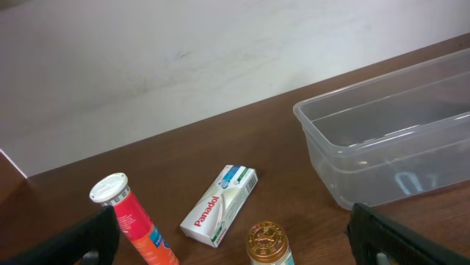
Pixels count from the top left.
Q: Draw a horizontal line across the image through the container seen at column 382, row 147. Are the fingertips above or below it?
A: below
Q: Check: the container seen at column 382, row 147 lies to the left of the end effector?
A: no
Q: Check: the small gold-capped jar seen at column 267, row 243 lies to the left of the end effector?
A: no
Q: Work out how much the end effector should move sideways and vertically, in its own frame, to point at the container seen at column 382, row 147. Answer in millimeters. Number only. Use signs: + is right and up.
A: [138, -38]
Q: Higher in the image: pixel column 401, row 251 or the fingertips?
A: the fingertips
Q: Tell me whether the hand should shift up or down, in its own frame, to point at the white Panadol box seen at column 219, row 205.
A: down
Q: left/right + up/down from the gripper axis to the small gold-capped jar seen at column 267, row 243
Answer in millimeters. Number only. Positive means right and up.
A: [29, -108]
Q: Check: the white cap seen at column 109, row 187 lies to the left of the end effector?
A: yes
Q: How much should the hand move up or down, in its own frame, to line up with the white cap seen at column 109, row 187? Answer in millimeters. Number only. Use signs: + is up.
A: -59
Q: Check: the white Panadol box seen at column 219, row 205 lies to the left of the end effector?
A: yes
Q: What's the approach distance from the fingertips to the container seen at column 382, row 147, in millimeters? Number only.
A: 124
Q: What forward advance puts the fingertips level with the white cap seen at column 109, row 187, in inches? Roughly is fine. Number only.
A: 4
